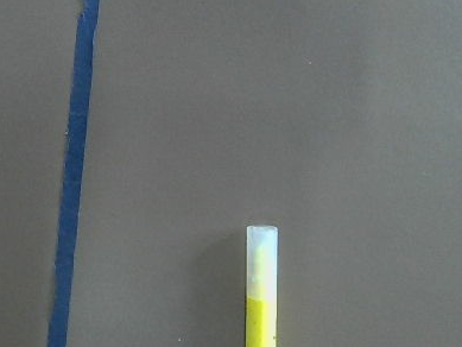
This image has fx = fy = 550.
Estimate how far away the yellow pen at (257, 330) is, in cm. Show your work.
True size ~ 1.5 cm
Edge pixels: (246, 330), (276, 331)
Size in the image = sqrt((276 - 246)**2 + (331 - 330)**2) = 30 px
Distance from the camera = focal length * true size / size in the image = 550 * 1.5 / 30 = 27.5 cm
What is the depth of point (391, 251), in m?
0.289
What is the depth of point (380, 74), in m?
0.284
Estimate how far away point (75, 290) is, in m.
0.289
